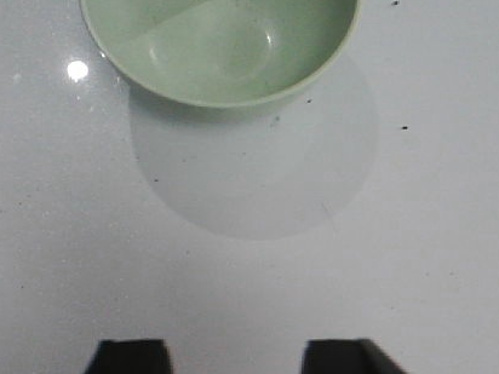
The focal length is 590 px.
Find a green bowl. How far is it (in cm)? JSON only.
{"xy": [217, 28], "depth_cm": 34.3}
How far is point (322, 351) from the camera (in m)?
0.109
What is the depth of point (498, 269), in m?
0.309
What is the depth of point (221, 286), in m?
0.303
